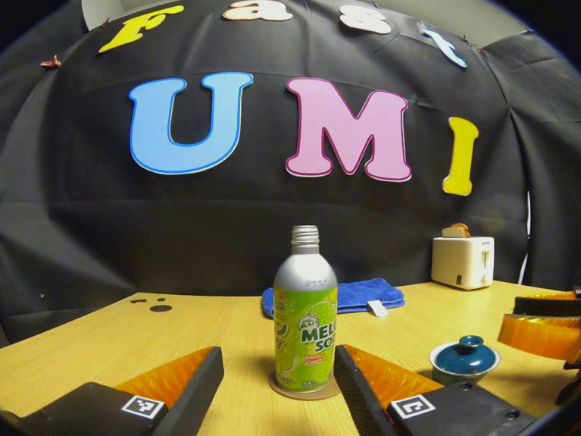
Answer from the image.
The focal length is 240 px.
The width of the bottle is 5.8 cm.
Of the bottle and the white toaster, the camera is closer to the bottle.
